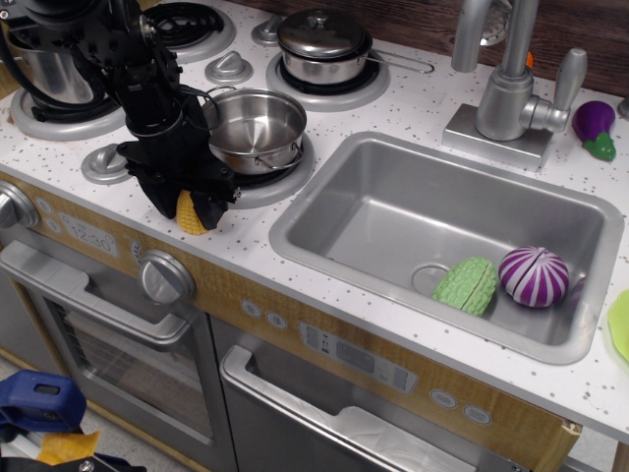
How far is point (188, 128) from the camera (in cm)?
43.4
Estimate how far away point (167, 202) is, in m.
0.49
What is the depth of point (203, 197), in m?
0.45
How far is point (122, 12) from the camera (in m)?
0.33
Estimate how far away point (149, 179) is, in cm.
46.7
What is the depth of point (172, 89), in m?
0.40
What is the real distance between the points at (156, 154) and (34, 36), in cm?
13.4
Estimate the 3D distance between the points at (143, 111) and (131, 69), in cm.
2.8
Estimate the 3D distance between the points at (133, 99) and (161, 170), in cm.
6.9
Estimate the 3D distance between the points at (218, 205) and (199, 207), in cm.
2.7
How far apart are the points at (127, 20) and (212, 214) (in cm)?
17.2
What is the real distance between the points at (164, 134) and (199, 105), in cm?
4.5
